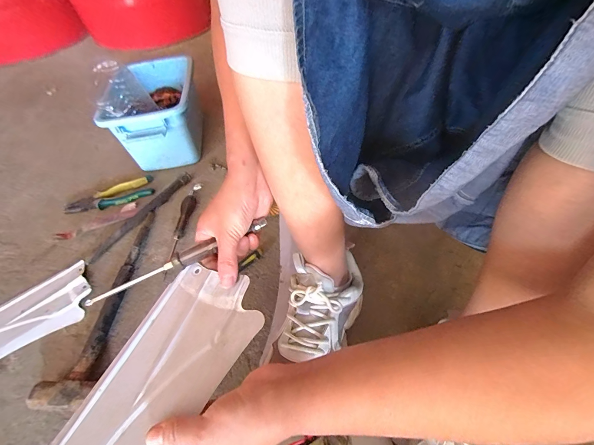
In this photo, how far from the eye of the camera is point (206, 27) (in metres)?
1.149

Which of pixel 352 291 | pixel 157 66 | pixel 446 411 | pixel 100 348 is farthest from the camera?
pixel 157 66

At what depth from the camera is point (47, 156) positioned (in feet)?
2.580

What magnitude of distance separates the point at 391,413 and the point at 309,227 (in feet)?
0.646

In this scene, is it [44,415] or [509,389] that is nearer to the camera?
[509,389]

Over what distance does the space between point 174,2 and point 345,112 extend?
3.916ft

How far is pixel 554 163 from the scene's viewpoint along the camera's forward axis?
0.199 meters

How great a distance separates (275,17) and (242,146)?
0.146 metres

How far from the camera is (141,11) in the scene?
107.5 cm

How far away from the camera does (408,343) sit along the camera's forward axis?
0.212 m

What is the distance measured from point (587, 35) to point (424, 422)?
0.713 feet

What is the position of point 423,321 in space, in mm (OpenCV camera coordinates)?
(200, 158, 475)

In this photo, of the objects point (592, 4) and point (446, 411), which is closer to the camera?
point (592, 4)

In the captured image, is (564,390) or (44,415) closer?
(564,390)

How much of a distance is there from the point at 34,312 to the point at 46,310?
0.063 ft

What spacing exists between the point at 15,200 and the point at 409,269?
2.864 ft

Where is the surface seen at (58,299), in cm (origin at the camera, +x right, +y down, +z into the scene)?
(-42.5, 13.7, 53.2)

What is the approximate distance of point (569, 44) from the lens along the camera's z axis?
134mm

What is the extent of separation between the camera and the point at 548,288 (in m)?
0.230

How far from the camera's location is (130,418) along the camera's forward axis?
264mm

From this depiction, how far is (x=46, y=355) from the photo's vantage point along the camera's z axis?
486 mm

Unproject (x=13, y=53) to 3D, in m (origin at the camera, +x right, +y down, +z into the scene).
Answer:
(-1.051, -0.629, 1.107)

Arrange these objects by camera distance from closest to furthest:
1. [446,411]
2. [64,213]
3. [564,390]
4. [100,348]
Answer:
[564,390] → [446,411] → [100,348] → [64,213]
